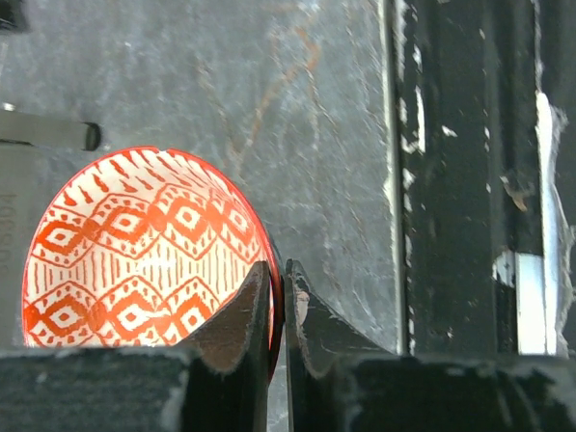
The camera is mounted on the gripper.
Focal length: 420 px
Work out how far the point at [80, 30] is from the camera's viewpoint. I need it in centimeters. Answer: 33.7 cm
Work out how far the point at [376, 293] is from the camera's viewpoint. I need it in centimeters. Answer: 21.9 cm
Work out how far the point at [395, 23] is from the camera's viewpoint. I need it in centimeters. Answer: 20.7 cm
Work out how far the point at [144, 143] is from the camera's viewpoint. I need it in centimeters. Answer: 30.4 cm
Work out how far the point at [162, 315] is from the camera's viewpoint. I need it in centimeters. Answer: 18.9 cm
